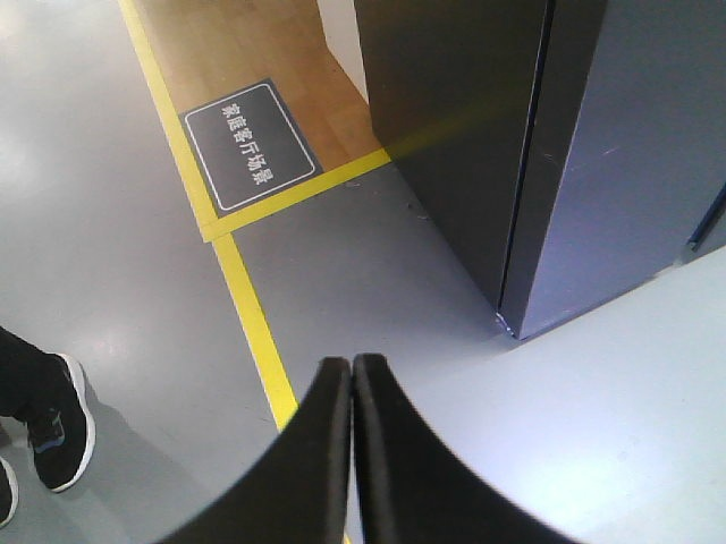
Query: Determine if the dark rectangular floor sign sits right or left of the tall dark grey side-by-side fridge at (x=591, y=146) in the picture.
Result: left
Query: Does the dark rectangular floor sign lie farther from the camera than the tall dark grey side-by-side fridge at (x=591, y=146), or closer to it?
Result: farther
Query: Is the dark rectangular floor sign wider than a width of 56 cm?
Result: no
